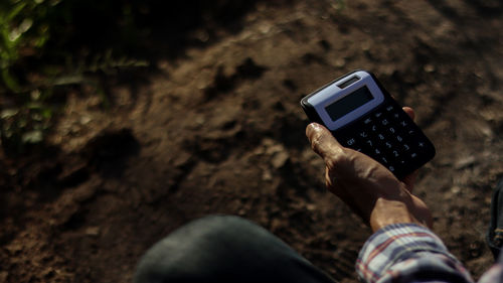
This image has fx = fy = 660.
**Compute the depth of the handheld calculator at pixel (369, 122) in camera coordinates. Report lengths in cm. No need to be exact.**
approximately 55 cm

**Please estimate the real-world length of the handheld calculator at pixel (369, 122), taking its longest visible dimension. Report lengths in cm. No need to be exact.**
approximately 11 cm

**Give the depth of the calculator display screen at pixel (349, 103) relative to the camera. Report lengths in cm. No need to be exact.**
approximately 56 cm

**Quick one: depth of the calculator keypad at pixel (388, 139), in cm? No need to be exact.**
approximately 55 cm

